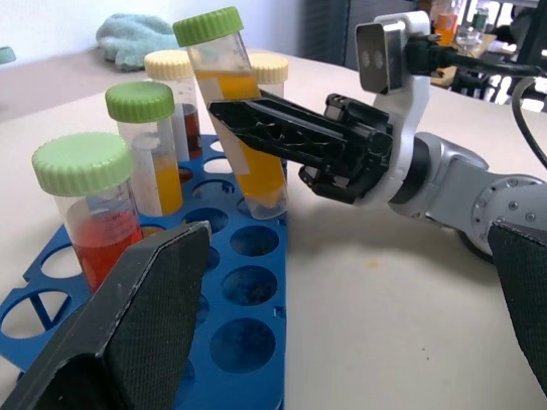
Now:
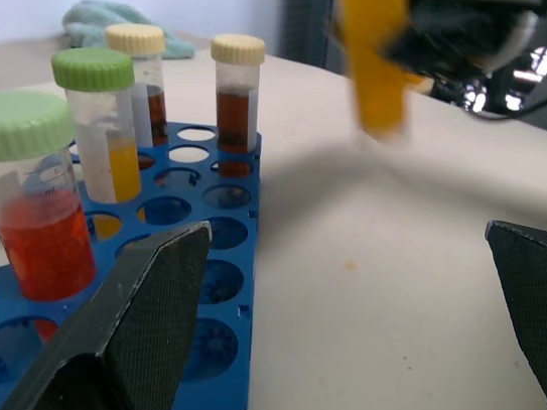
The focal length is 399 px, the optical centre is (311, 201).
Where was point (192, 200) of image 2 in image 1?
[228, 211]
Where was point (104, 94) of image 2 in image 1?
[150, 123]
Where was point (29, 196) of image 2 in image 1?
[99, 221]
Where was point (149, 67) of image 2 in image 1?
[183, 88]
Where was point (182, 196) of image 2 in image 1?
[219, 207]
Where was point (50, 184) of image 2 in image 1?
[116, 210]
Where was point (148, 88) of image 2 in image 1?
[184, 107]
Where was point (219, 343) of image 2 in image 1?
[257, 338]
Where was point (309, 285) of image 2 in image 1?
[336, 284]
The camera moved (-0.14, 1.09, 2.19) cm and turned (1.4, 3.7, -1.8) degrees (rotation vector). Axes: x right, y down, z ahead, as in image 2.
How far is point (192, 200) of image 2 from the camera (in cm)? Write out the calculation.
In image 1: (228, 211)
Lens distortion: small
Corrected for the turn = (228, 211) rotated by (-1.4, -3.7, 1.8) degrees = (200, 218)
Disparity in y = 218 − 200 = 18 px
Pixels from centre = 218 − 201 = 17 px
Depth = (focal length × move down − pixels from centre × move ahead) / disparity = (399 × 1.09 − 17 × 2.19) / 18 = (434.91 − 37.23) / 18 = 397.68 / 18 = 22.1 cm
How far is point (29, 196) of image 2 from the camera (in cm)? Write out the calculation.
In image 1: (99, 221)
Lens distortion: small
Corrected for the turn = (99, 221) rotated by (-1.4, -3.7, 1.8) degrees = (64, 224)
Disparity in x = 64 − 29 = 35 px
Pixels from centre = 64 − 311 = -247 px
Depth = (focal length × move right − pixels from centre × move ahead) / disparity = (399 × (-0.14) − (-247) × 2.19) / 35 = (-55.86 − (-540.93)) / 35 = 485.07 / 35 = 13.9 cm
